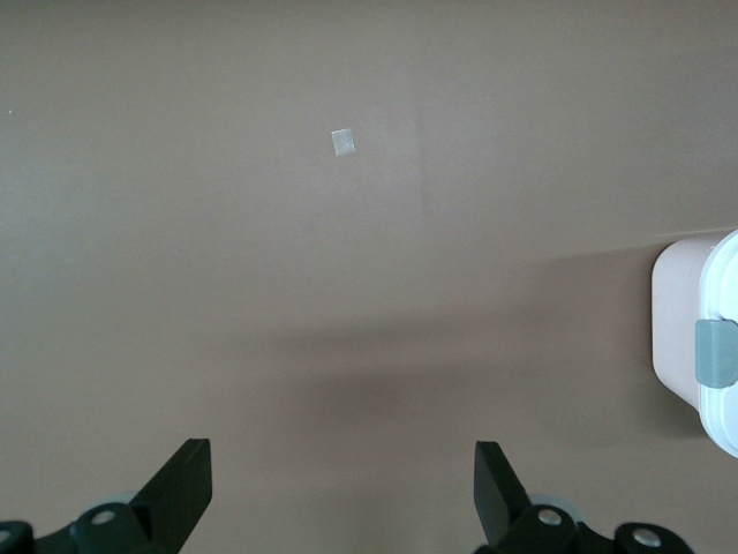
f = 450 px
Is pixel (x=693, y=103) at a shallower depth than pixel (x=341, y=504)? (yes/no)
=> yes
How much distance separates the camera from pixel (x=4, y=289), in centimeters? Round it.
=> 59 cm
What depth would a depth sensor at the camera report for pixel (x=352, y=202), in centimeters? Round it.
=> 56 cm
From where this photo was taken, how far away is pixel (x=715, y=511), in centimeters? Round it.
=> 60 cm
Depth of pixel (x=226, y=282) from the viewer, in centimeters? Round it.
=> 58 cm
